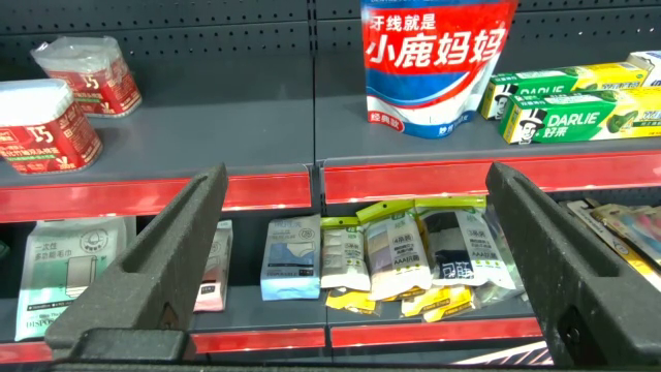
The longest side of the wipes pack at (290, 265) is approximately 7 inches.
Looking through the camera, the wipes pack at (290, 265) is about 28 inches away.
Edge to edge, the wipes pack at (290, 265) spans 5 inches.
